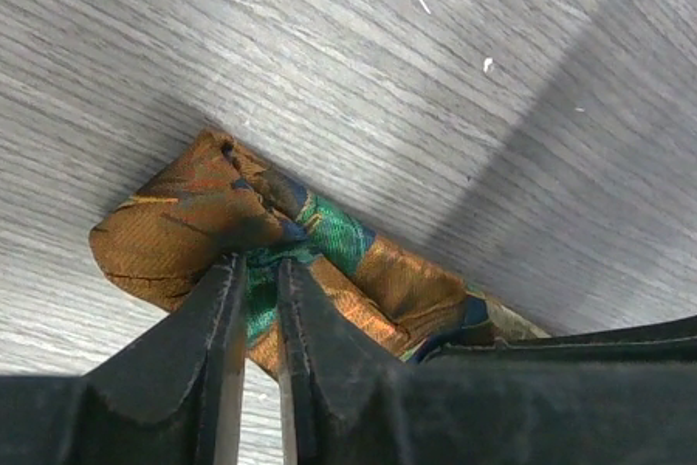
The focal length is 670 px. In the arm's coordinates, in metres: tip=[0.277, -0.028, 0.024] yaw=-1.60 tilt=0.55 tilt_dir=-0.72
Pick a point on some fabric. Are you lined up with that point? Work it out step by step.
Fabric: pixel (222, 205)
Going straight down, the gripper lands at: (238, 242)
Offset right in the image ≈ -0.009 m
Offset up in the image ≈ 0.020 m
Image right, in the arm's axes = (cos(yaw), sin(yaw)) = (cos(-1.60), sin(-1.60)) = (-0.029, -1.000)
Image up, in the arm's axes = (-sin(yaw), cos(yaw)) = (1.000, -0.029)
Move = offset right * image right + offset up * image up = -0.009 * (-0.029, -1.000) + 0.020 * (1.000, -0.029) = (0.020, 0.008) m
Target = tip + move = (0.277, -0.028) + (0.020, 0.008) = (0.297, -0.020) m
Length of the move = sqrt(0.020^2 + 0.008^2) = 0.022 m
Lined up (within 0.02 m)? 0.022 >= 0.02, so no
